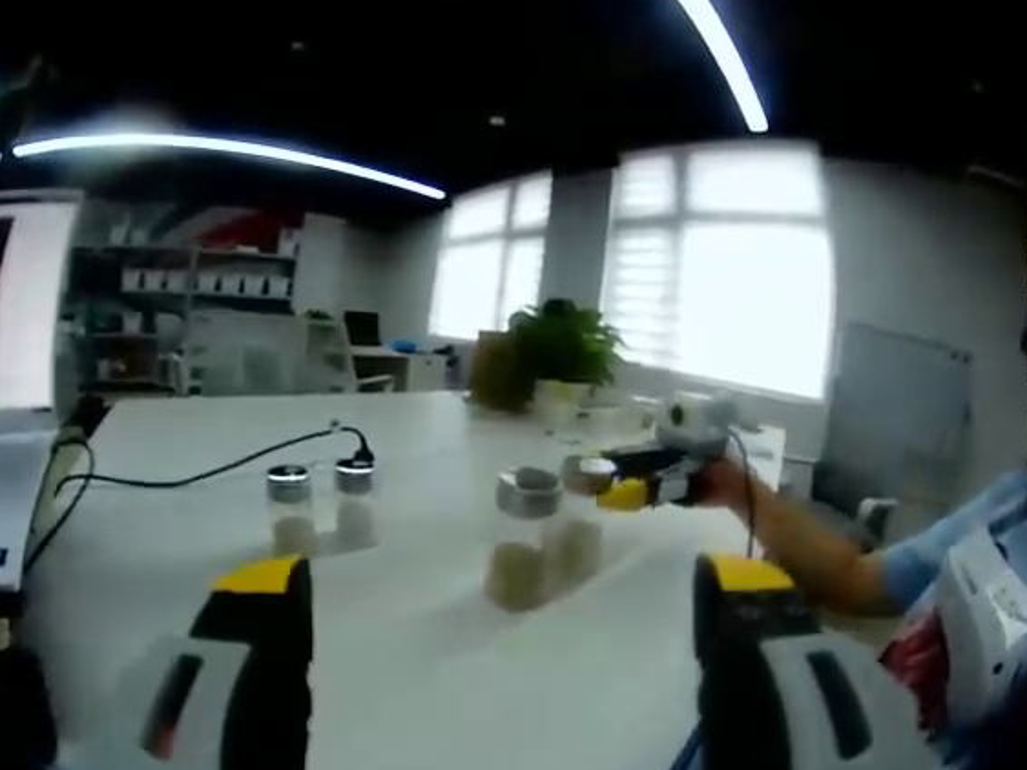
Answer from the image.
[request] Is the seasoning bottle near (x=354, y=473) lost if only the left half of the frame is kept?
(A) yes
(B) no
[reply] B
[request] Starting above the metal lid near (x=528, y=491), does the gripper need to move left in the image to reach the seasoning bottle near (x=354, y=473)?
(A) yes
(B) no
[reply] A
